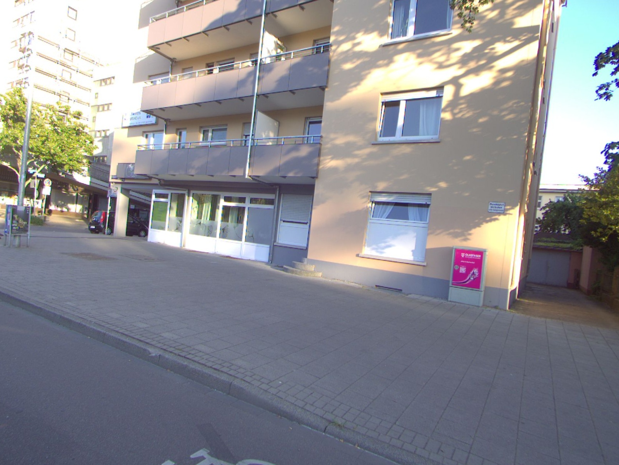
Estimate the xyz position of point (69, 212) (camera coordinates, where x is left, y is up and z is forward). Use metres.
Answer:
(30.15, 2.44, 46.38)

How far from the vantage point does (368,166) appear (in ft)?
37.2

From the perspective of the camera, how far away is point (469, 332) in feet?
22.0

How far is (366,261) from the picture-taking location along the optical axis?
36.8 feet

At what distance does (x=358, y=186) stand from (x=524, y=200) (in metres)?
4.25

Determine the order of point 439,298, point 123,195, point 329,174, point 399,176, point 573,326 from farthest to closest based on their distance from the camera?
point 123,195, point 329,174, point 399,176, point 439,298, point 573,326

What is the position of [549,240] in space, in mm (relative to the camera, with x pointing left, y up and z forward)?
(-18494, -632, 30615)

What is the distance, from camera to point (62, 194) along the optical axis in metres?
45.8

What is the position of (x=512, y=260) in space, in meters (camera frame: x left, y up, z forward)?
(-4.82, -0.65, 9.36)

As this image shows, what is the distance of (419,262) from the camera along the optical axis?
1051 cm

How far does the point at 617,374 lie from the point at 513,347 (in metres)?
1.25

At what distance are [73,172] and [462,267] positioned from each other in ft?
125

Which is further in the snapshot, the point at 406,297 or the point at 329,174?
the point at 329,174

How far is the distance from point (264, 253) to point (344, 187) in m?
4.95

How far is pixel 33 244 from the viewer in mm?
13076

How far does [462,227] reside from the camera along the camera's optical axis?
9948 mm

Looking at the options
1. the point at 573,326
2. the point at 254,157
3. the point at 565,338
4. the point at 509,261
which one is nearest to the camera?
the point at 565,338

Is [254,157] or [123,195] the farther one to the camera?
[123,195]

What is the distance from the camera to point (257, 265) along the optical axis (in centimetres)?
1344

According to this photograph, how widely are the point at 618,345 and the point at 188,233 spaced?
1527 cm

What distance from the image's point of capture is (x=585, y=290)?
20908 mm

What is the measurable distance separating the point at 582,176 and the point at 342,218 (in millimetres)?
7089

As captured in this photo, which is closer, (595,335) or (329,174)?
(595,335)
